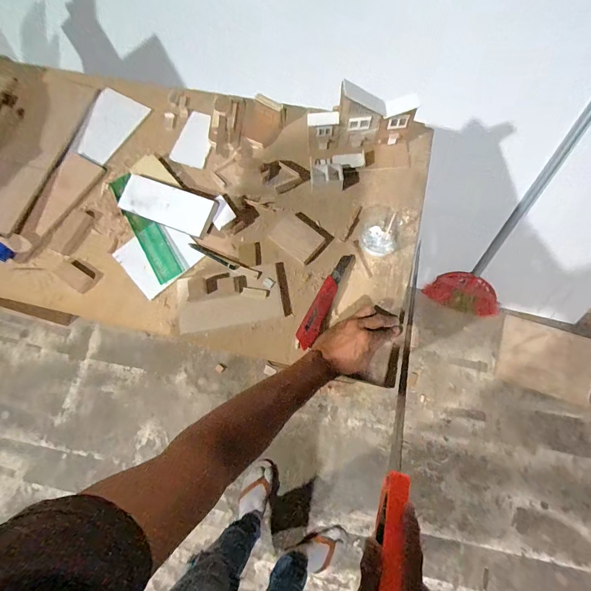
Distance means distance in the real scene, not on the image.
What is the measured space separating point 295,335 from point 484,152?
856 millimetres

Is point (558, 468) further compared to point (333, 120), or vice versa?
point (558, 468)

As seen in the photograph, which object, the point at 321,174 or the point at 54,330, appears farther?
the point at 54,330

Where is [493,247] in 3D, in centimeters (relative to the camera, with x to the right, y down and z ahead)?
(67.7, -16.3, 113.2)

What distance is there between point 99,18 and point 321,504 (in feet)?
5.292

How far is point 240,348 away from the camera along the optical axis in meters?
0.570

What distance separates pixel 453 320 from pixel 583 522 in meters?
0.772

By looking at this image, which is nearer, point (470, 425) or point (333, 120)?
point (333, 120)

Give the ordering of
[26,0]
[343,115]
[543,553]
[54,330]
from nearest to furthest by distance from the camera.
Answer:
[343,115] < [26,0] < [543,553] < [54,330]

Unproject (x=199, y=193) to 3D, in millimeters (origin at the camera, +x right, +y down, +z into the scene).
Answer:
(-183, -195, 632)

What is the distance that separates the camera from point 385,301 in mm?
575

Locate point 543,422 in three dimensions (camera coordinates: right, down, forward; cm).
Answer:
(89.2, 45.8, 119.3)

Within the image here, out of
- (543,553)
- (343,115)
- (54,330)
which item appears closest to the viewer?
(343,115)

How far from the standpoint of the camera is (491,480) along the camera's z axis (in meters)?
1.166

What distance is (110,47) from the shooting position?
93.6 centimetres

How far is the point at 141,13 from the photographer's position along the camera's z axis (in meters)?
0.994

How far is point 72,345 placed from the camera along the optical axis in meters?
1.263

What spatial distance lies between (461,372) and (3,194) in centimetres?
140.3

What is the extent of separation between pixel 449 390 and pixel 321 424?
19.73 inches

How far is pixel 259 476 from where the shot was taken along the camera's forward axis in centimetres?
115.4

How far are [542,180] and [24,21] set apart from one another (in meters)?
1.437

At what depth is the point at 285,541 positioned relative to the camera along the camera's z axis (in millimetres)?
1126

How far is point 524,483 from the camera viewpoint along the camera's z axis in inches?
45.73
